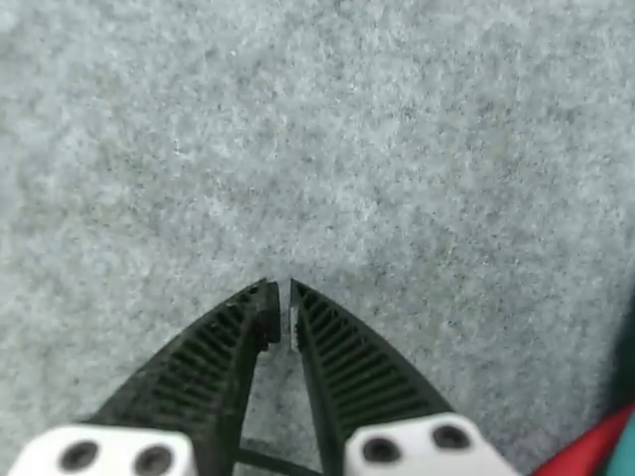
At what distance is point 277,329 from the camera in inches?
4.73

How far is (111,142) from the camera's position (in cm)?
12.5

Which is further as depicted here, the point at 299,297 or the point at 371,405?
the point at 299,297

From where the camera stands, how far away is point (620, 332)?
163mm

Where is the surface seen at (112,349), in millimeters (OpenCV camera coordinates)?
(-56, 33, 127)

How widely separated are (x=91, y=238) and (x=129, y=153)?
2.6 cm

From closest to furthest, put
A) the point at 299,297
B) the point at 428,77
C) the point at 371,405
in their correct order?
the point at 371,405, the point at 299,297, the point at 428,77

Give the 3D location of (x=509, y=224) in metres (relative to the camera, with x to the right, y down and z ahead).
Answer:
(0.066, -0.002, 0.151)

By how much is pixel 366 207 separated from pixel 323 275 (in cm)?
2.5

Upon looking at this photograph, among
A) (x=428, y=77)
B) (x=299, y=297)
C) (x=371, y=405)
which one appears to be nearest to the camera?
(x=371, y=405)

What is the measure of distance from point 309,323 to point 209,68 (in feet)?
0.253

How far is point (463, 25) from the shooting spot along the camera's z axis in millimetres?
146

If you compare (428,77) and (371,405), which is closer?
(371,405)

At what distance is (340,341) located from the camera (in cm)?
10.6

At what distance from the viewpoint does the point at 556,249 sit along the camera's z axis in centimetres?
15.6

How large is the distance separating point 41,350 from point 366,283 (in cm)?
9.4

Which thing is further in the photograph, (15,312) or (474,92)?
(474,92)

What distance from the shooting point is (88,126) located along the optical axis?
12.4cm

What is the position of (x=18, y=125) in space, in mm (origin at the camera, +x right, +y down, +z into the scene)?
(-79, -29, 121)

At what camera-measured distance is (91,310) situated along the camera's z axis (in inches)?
4.94

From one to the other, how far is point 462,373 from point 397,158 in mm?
74

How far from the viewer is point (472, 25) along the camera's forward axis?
146 mm

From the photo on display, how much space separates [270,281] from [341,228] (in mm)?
27
